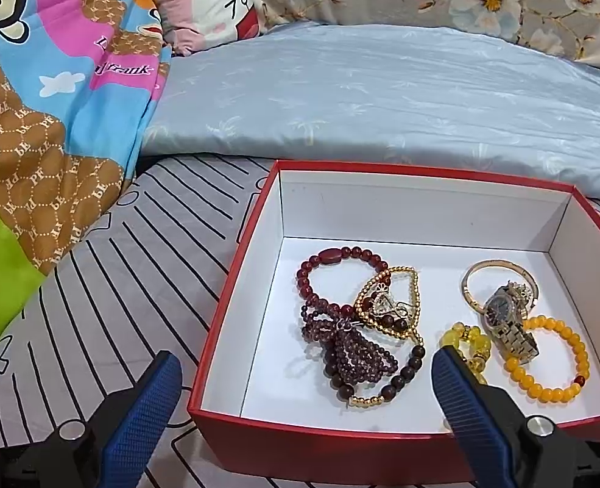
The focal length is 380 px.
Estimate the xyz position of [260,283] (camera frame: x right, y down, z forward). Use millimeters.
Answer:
(-23, 23, 214)

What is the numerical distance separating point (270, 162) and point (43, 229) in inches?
9.96

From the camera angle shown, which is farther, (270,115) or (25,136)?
(270,115)

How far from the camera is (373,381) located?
7.18 inches

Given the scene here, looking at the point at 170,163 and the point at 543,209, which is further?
the point at 170,163

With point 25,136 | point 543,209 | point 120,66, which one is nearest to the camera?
point 543,209

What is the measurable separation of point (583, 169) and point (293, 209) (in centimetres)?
32.3

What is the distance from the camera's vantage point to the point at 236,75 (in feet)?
1.80

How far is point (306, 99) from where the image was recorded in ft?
1.46

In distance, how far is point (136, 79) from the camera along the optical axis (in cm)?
45.7

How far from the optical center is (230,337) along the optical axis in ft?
0.51

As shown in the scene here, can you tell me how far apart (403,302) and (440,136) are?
21.7 cm

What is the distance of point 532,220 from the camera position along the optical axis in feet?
0.82

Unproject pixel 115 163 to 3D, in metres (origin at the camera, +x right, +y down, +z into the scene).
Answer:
(-0.199, -0.087, 0.363)

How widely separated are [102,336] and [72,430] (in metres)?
0.16

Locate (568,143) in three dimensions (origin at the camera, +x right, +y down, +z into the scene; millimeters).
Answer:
(341, -130, 376)

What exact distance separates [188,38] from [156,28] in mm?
135

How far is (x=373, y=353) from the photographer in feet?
0.63

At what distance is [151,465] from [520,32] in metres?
1.26

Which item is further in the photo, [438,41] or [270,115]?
[438,41]

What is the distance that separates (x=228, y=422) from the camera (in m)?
0.11

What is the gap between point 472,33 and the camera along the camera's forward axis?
90.5cm

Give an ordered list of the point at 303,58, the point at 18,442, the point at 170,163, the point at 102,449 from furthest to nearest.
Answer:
the point at 303,58, the point at 170,163, the point at 18,442, the point at 102,449
